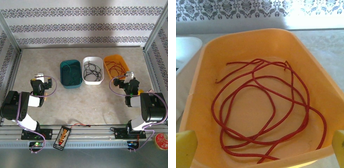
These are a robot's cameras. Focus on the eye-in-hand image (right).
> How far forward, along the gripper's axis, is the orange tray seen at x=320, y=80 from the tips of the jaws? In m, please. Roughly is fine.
~0.10 m
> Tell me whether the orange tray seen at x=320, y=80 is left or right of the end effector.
right
